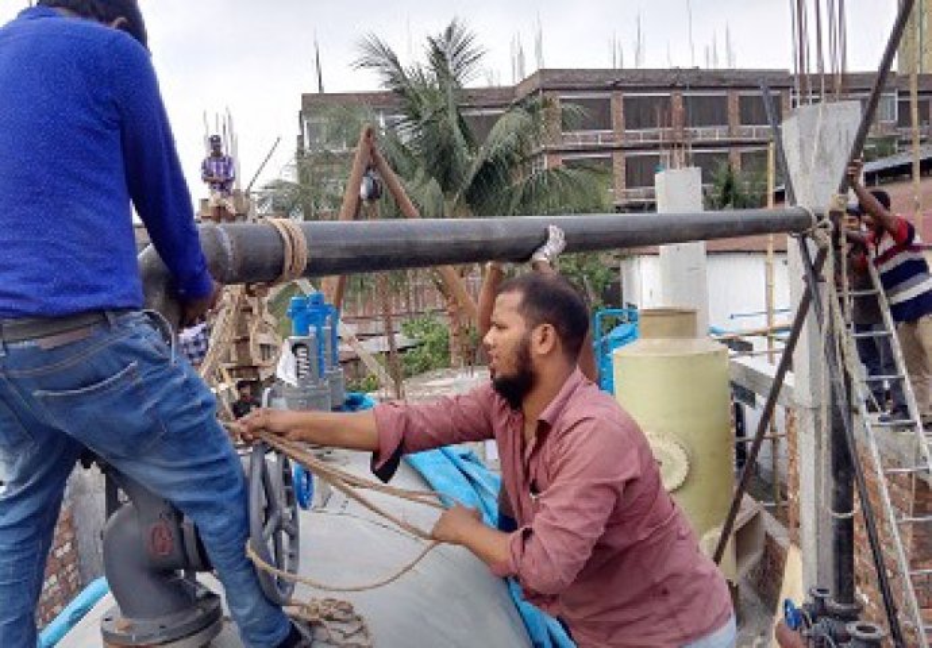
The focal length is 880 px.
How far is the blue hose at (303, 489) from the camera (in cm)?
299.6
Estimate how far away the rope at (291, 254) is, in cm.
191.9
